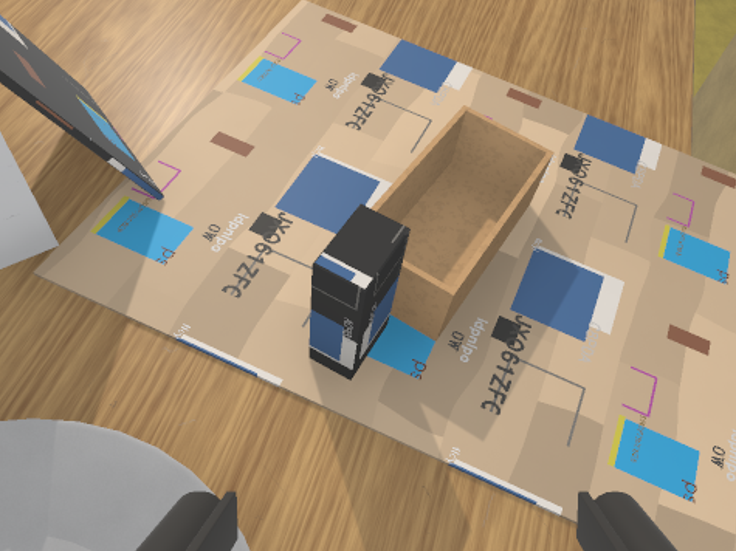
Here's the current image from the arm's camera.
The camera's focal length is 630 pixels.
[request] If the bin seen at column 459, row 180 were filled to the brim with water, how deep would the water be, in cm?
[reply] 4.3 cm
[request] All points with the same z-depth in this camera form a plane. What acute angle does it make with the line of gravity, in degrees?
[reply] 54 degrees
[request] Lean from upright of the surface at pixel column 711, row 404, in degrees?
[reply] 90 degrees
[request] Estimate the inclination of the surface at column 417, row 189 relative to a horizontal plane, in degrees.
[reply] 89 degrees
